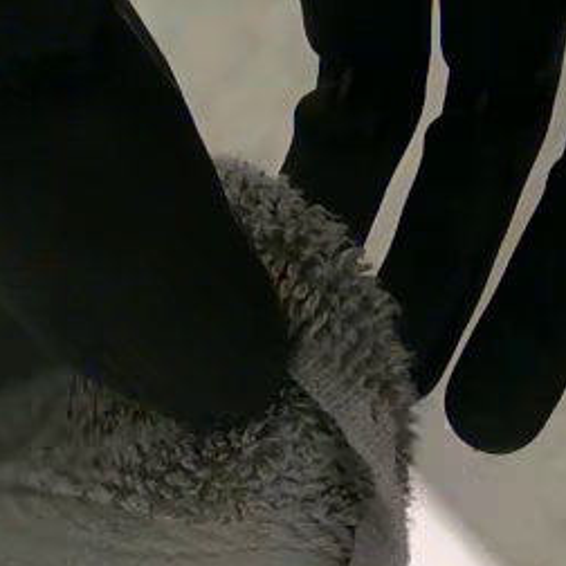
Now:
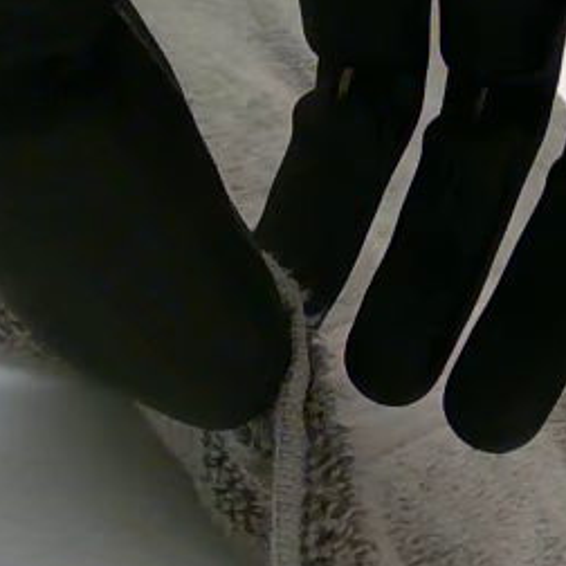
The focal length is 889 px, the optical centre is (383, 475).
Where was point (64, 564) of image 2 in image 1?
out of view
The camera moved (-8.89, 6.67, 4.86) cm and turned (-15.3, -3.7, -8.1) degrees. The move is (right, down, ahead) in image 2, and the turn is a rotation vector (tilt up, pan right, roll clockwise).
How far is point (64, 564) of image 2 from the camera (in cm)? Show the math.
In image 1: out of view, so can't triangulate
Depth ≈ 15.1 cm
